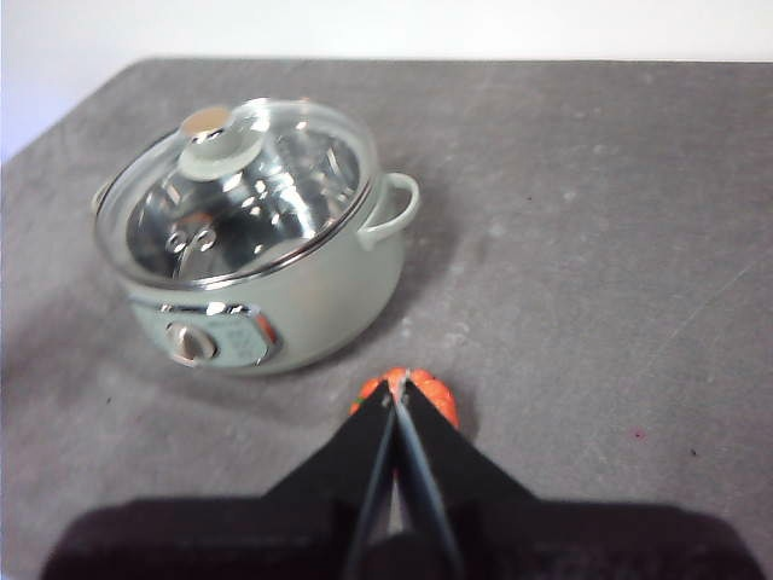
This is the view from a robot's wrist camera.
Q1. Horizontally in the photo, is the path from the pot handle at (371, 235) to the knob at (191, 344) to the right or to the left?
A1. left

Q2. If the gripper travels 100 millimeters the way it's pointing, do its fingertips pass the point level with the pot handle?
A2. no

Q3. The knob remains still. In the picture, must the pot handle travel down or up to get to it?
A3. down

